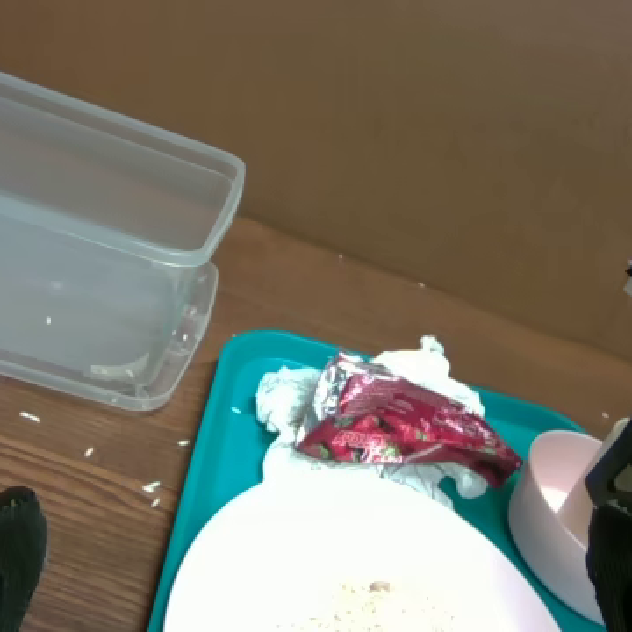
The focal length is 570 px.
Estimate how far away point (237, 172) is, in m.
0.407
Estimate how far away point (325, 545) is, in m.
0.280
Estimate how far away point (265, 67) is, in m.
0.539
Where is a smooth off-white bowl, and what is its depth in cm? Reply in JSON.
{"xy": [560, 455], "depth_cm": 34.8}
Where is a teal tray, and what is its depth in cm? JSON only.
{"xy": [234, 439], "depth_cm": 33.1}
